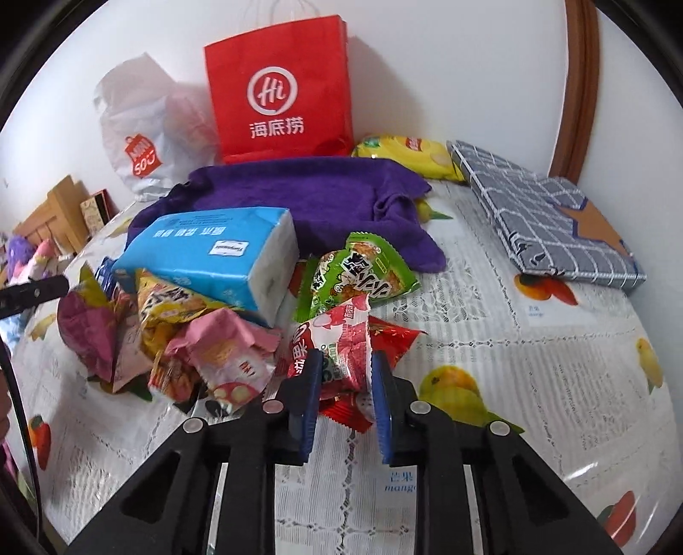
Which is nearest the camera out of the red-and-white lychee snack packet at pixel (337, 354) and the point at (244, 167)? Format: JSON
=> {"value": "red-and-white lychee snack packet at pixel (337, 354)"}
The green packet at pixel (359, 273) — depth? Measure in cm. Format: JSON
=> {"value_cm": 17.2}
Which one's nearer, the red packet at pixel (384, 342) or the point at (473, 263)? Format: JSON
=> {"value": "red packet at pixel (384, 342)"}
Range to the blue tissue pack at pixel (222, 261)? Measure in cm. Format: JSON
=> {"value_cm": 15.4}
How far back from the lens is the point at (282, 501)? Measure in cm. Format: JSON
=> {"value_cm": 9.9}
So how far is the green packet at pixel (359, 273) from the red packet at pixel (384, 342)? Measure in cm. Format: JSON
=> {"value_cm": 4.8}
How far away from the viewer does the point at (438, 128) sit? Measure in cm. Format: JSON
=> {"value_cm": 41.7}
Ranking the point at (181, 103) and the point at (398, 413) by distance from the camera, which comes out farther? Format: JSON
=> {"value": "point at (181, 103)"}
